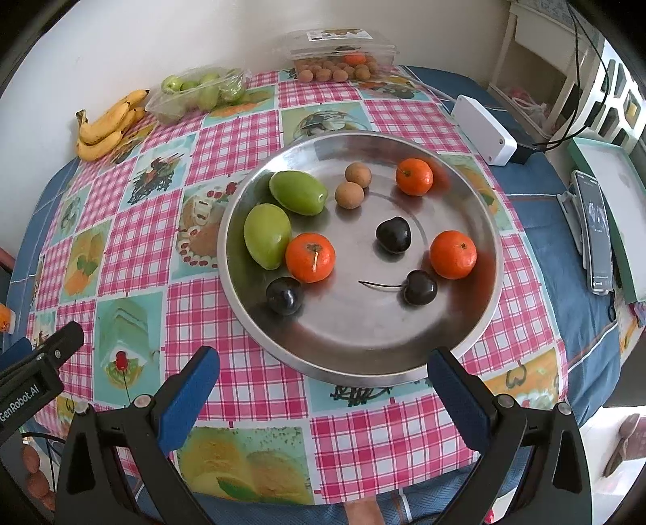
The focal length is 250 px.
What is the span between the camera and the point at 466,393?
0.068 metres

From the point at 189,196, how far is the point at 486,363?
334 millimetres

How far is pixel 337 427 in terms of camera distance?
0.151 m

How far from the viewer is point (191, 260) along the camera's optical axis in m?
0.210

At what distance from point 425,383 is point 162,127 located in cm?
52.8

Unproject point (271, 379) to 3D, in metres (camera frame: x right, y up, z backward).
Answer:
(-0.037, -0.075, -0.168)

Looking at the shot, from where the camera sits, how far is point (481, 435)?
54 mm

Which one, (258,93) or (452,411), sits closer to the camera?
(452,411)

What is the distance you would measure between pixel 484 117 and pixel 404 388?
32.7cm

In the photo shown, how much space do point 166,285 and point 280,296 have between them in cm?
12.2

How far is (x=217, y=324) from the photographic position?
0.186 meters

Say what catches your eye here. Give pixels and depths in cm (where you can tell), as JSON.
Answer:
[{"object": "blue cloth", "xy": [565, 259]}, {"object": "tablecloth", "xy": [250, 380], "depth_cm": 16.9}, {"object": "round tray", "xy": [363, 355], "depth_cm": 16.5}]

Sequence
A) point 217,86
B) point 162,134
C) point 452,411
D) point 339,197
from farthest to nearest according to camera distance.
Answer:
point 162,134, point 217,86, point 339,197, point 452,411

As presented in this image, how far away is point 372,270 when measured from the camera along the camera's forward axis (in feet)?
0.646

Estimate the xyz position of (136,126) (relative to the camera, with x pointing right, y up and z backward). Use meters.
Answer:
(-0.397, 0.324, -0.344)

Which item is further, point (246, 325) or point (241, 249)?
point (241, 249)

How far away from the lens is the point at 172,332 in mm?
185

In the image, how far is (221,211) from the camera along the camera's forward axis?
0.228m
